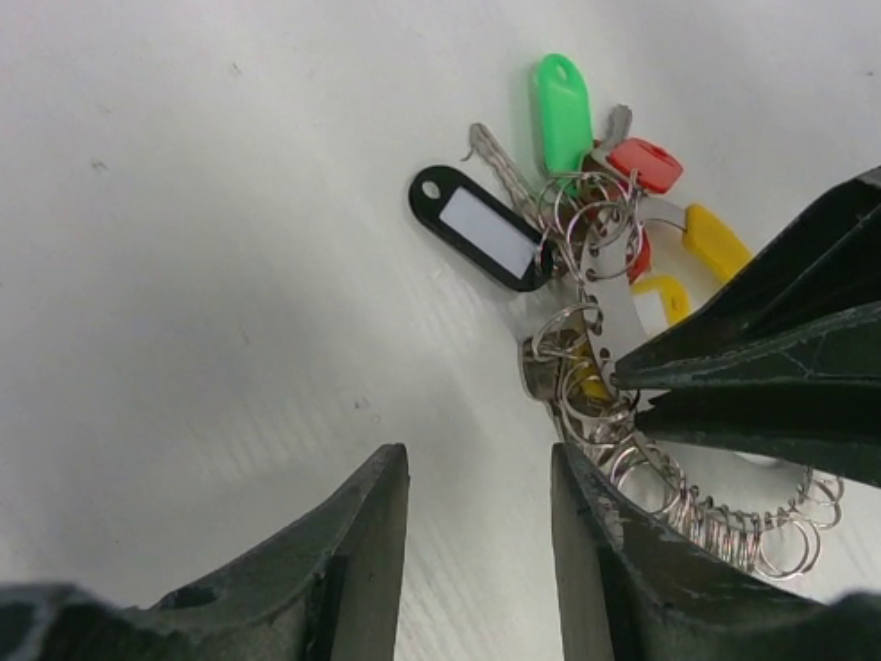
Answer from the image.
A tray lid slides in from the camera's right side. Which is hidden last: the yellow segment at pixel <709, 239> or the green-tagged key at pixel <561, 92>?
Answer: The green-tagged key
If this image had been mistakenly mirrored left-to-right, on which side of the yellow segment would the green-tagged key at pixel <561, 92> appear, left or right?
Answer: Right
